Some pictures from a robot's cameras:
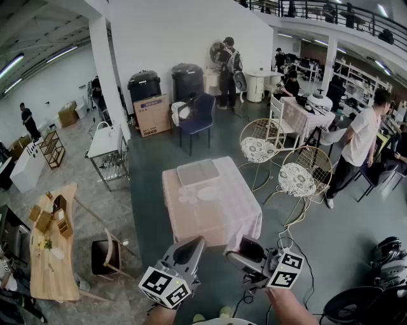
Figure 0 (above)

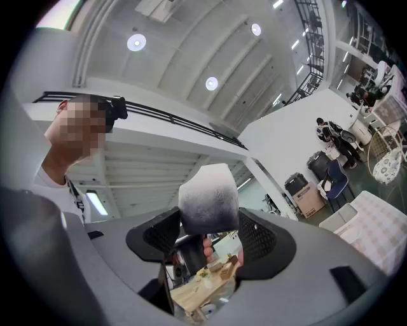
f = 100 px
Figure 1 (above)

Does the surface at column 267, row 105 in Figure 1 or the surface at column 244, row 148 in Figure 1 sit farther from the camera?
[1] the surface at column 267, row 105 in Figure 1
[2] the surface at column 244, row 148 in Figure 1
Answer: 1
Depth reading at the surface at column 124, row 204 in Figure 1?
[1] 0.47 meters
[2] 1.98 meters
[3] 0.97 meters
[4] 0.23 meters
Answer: 2
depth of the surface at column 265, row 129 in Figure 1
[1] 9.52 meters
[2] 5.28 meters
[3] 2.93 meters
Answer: 3
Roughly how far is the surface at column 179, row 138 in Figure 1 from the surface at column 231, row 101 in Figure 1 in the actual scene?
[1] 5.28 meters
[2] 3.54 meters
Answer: 1
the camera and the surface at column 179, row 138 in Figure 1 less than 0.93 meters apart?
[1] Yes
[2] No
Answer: 2
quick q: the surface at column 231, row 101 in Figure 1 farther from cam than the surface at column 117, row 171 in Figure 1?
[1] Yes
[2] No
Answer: 1
